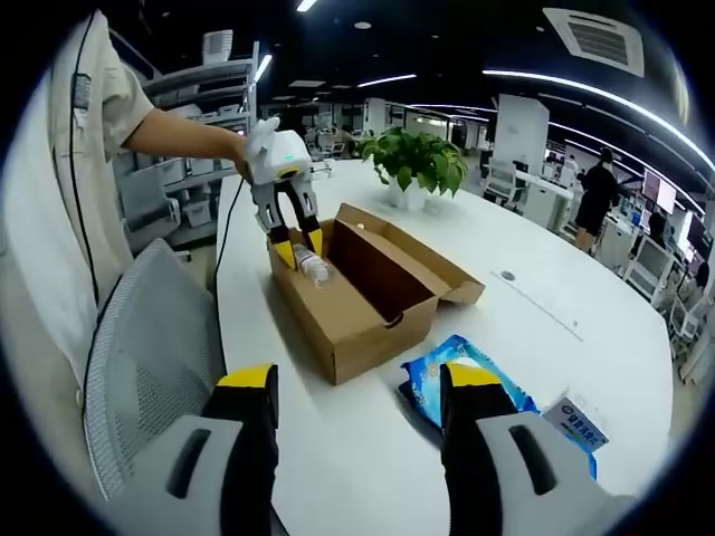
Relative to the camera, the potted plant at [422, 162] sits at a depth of 68.1 cm.
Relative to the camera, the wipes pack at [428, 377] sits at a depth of 24.5 cm.
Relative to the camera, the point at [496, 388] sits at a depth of 7.4 cm.
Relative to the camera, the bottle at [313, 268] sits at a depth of 28.4 cm.
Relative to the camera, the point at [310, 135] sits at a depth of 540.4 cm.
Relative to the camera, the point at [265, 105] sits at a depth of 502.3 cm.
